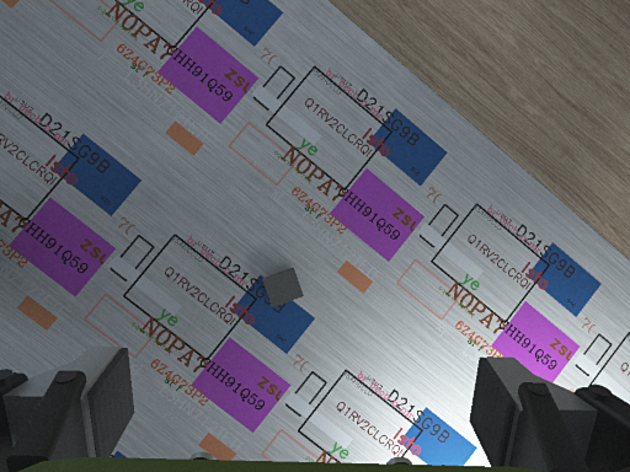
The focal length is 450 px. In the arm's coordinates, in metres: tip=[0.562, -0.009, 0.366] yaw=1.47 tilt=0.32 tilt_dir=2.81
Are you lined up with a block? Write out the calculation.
Block: at (282, 287)
Where the gripper would land: (283, 281)
Gap right in the image ≈ 0.000 m
Gap up in the image ≈ -0.006 m
Image right, in the arm's axes = (cos(yaw), sin(yaw)) = (cos(1.47), sin(1.47)) = (0.101, 0.995)
Image up, in the arm's axes = (-sin(yaw), cos(yaw)) = (-0.995, 0.101)
Move = gap right · image right + gap up · image up = 0.000 · (0.101, 0.995) + (-0.006) · (-0.995, 0.101) = (0.006, -0.001) m
Goal = tip + move = (0.562, -0.009) + (0.006, -0.001) = (0.568, -0.010) m
Distance to move = √(0.006² + (-0.001)²) = 0.006 m
Lined up (within 0.02 m)? 0.006 < 0.02, so yes
